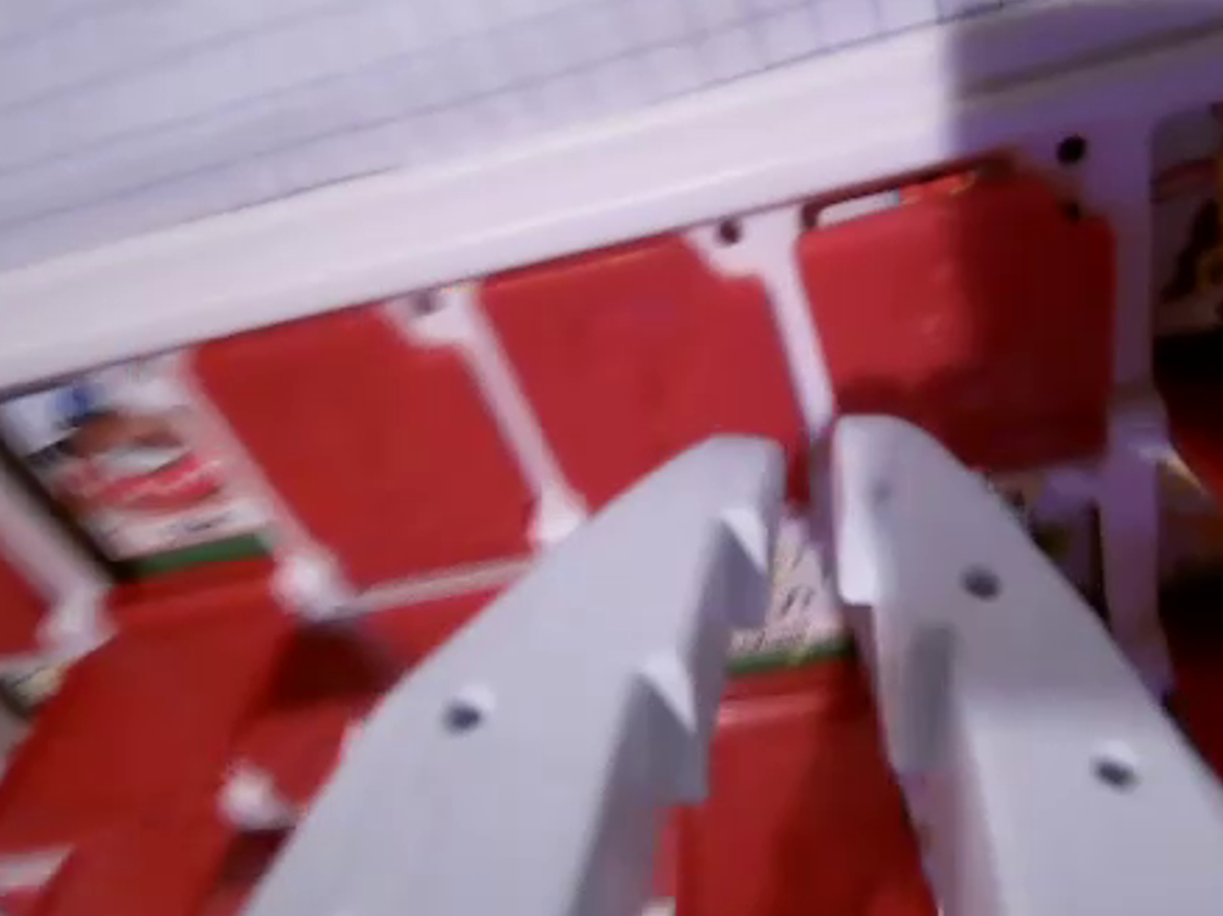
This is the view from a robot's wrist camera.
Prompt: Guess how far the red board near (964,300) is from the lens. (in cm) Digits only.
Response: 9.1

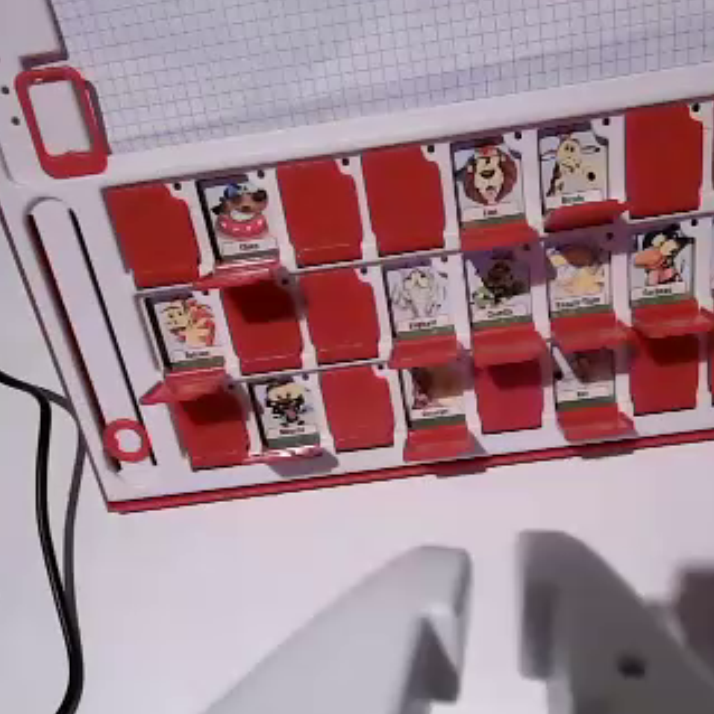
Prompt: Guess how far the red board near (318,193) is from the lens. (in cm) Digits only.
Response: 28.0

